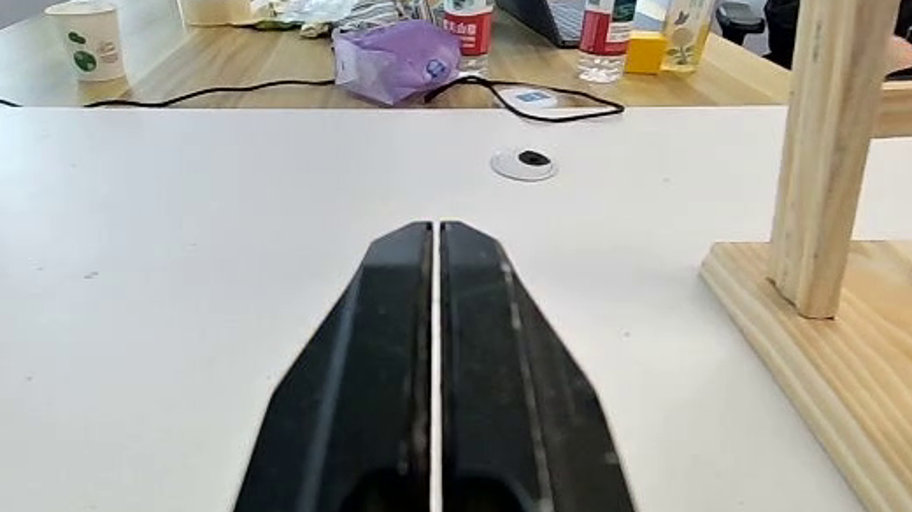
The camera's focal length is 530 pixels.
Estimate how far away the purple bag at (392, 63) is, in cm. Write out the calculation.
True span ≈ 14.3 cm
Edges: (337, 74), (458, 52)
Span in the image = √((458 − 337)² + (74 − 52)²) = 123 px
Distance = focal length × true span ÷ span in the image = 530 × 14.3 ÷ 123 = 61.6 cm
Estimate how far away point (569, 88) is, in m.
0.646
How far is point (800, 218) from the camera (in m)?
0.264
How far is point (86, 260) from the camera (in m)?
0.325
